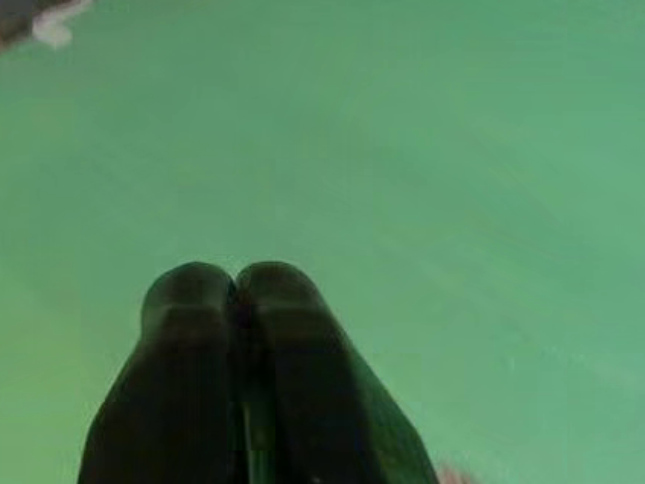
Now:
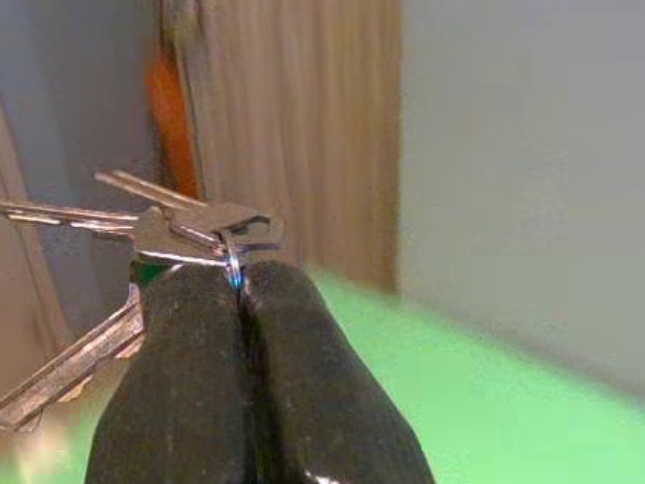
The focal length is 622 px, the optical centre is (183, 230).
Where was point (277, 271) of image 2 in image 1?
on the gripper
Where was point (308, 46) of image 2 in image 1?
out of view
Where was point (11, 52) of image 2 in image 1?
out of view
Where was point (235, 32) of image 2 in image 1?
out of view
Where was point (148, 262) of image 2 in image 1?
moved
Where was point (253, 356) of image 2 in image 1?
on the gripper
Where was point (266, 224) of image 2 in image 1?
moved
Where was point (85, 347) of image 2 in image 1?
moved
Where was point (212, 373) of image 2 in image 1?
on the gripper
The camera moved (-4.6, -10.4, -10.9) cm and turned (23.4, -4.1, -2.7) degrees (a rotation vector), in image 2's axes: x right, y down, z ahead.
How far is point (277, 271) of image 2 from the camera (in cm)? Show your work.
Match in image 1: it moves with the camera, so can't triangulate
Estimated depth ≈ 8.4 cm
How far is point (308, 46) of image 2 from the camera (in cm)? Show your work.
Match in image 1: out of view, so can't triangulate
Estimated depth ≈ 76.6 cm
